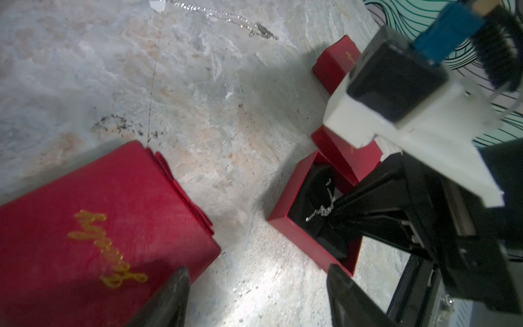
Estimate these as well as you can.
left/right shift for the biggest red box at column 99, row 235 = 3.1 in to the left
